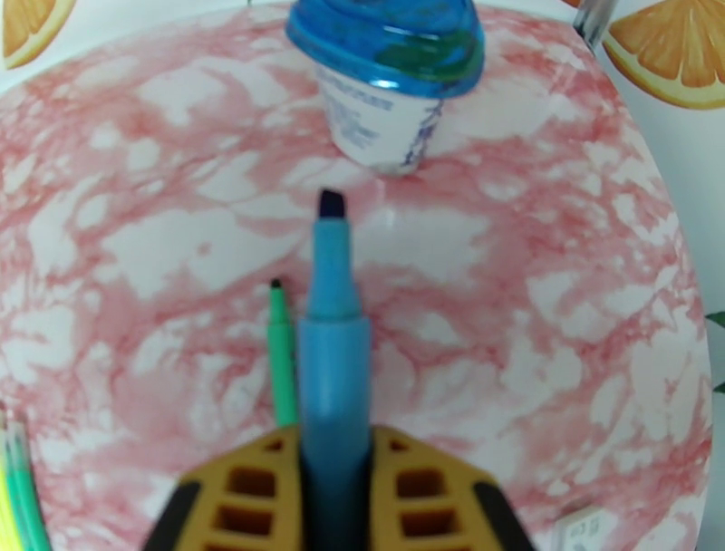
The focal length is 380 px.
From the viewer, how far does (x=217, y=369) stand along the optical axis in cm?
18.9

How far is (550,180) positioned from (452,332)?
0.134 meters

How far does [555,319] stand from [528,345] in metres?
0.026

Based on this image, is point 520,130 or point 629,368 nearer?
point 629,368

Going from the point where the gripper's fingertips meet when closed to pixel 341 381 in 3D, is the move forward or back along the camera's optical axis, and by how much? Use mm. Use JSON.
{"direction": "back", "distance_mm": 21}

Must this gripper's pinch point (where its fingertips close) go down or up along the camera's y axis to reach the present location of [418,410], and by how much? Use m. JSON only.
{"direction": "down", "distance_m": 0.027}

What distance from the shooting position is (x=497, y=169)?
0.768 feet

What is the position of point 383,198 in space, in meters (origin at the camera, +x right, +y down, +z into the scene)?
(0.025, -0.037, 0.225)

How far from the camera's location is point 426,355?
19.1 centimetres

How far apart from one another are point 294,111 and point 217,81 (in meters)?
0.078

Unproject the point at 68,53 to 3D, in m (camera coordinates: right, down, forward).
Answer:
(-0.347, -0.262, 0.316)

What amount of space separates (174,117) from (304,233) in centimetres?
14.8

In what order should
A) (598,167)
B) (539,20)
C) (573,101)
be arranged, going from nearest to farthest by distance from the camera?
(598,167), (573,101), (539,20)

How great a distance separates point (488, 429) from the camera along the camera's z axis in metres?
0.175

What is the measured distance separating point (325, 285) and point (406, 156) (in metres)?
0.154

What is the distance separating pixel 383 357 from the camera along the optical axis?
0.628 ft

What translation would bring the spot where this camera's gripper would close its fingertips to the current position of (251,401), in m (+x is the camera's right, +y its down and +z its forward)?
(-0.050, 0.024, 0.093)

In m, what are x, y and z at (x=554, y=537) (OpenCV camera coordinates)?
(0.125, 0.164, 0.145)

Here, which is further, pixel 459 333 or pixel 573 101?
pixel 573 101

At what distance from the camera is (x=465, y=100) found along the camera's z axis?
25.7cm

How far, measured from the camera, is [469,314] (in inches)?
7.83

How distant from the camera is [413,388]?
7.29 inches

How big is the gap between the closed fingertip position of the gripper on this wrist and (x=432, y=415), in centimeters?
10.4

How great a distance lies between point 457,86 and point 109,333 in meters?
0.229

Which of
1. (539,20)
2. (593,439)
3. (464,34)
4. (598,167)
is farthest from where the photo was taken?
(539,20)

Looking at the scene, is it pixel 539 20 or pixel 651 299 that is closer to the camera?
pixel 651 299

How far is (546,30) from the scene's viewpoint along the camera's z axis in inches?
12.14
